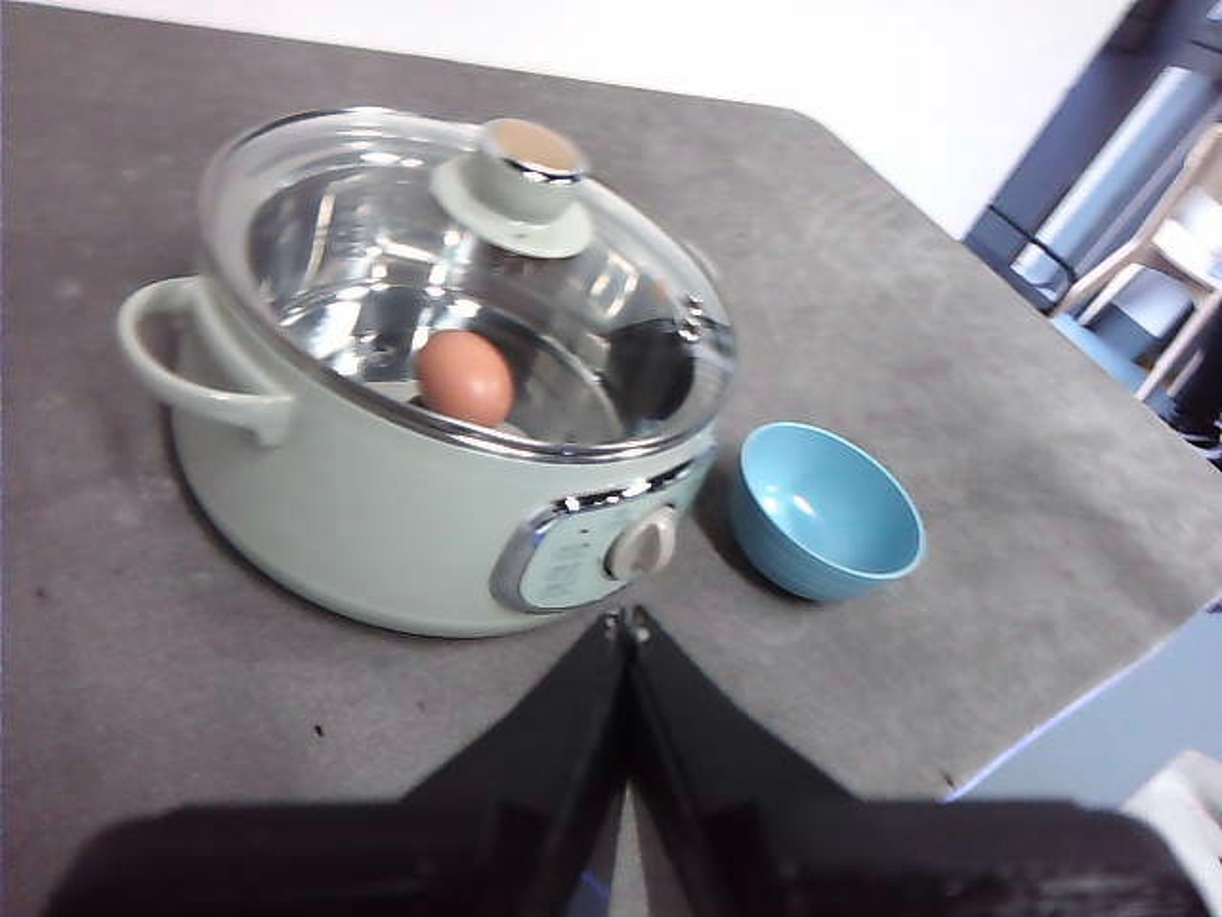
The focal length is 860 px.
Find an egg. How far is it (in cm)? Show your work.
Location: (464, 375)
Edges: (418, 364), (514, 388)
Size in the image = √((514 − 418)² + (388 − 364)²) = 99 px
True size ≈ 4.8 cm
Distance = focal length × true size / size in the image = 860 × 4.8 / 99 = 41.7 cm
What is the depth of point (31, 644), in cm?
33.3
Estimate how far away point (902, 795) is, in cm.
43.9
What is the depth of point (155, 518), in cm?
39.1
